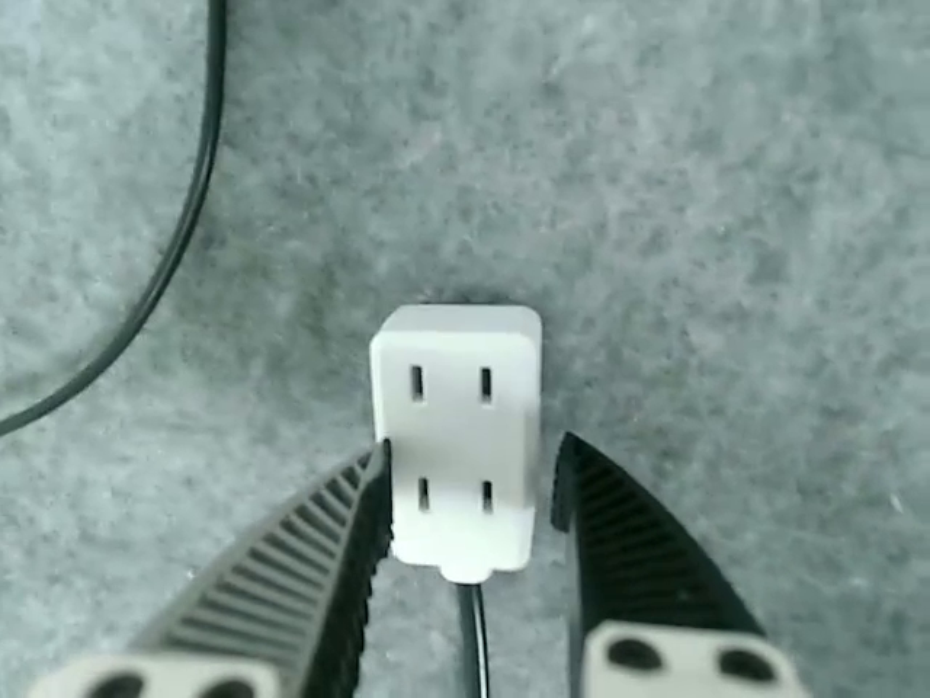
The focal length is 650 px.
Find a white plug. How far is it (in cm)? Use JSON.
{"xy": [457, 370], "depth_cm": 12.2}
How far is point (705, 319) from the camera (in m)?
0.127
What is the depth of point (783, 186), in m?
0.117
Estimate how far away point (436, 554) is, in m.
0.135
